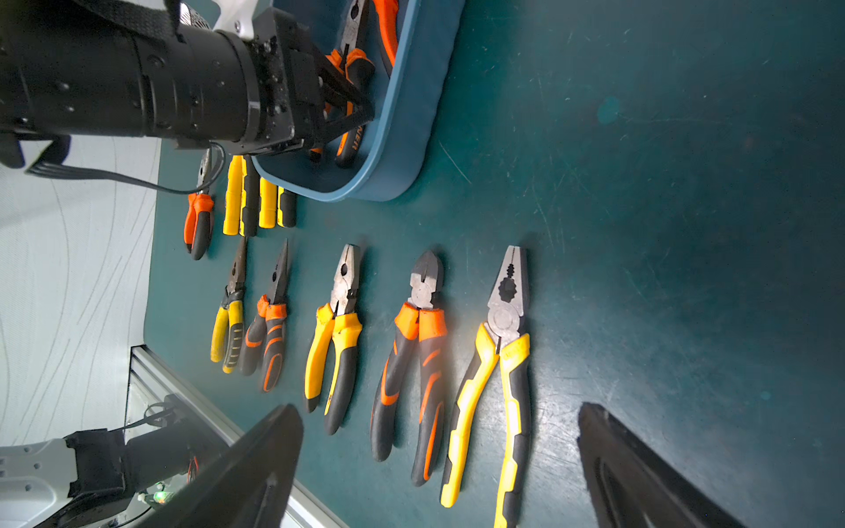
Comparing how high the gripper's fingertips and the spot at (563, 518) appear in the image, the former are higher.
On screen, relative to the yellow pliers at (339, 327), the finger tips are lower.
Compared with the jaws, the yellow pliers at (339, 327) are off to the left.
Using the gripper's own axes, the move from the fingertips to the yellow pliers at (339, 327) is 8.4 cm left, 8.2 cm down and 14.7 cm forward.
